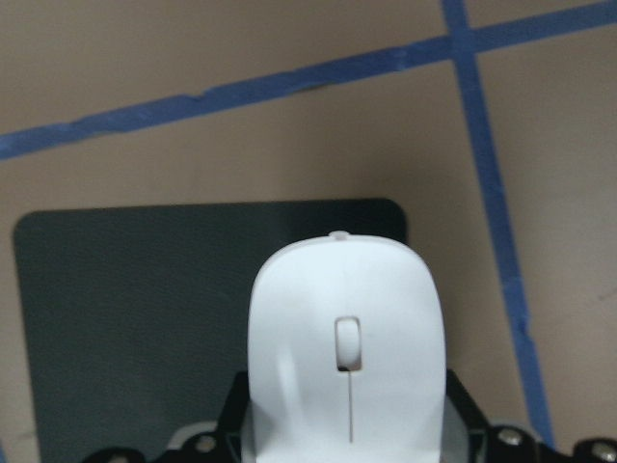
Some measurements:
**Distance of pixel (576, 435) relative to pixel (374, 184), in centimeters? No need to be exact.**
15cm

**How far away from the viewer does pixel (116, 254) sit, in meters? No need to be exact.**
0.18m

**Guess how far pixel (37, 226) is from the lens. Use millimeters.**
182mm

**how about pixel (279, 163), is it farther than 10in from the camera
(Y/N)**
N

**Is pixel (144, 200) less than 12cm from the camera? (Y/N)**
N

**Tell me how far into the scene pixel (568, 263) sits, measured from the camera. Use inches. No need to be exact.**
8in

